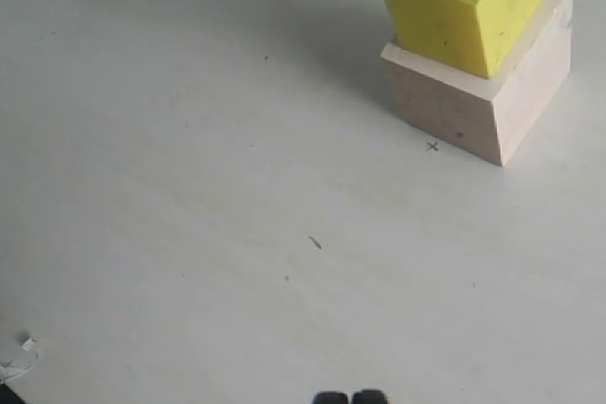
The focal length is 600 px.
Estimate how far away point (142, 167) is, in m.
0.51
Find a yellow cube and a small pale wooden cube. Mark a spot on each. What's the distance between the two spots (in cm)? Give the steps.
Yellow cube: at (465, 33), depth ~ 31.2 cm
Small pale wooden cube: at (485, 117), depth ~ 35.7 cm
Offset in the image plane ~ 3.7 cm
Depth offset = 35.7 - 31.2 = 4.5 cm
Straight-line distance = sqrt(offset in the image plane**2 + depth offset**2) = sqrt(3.7**2 + 4.5**2) = 5.8 cm
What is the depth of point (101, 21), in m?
0.58
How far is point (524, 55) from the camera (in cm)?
33.9
